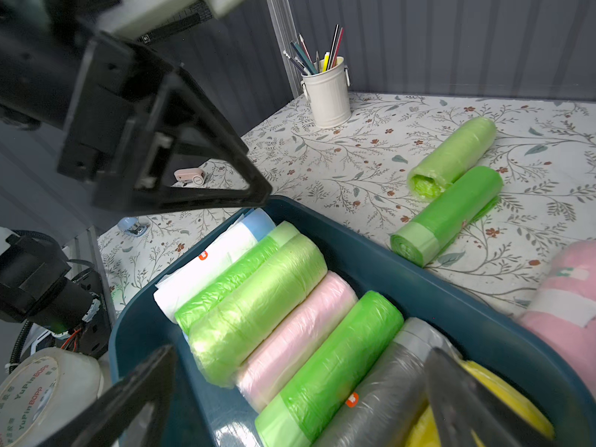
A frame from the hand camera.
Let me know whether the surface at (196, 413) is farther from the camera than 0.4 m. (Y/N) N
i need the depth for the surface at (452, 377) 0.079 m
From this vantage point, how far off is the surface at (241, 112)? 0.794 m
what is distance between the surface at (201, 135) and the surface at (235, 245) 0.171 m
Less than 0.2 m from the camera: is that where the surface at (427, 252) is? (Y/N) N
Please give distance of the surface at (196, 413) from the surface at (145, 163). 0.249 m
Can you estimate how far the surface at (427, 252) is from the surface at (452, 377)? 0.203 m
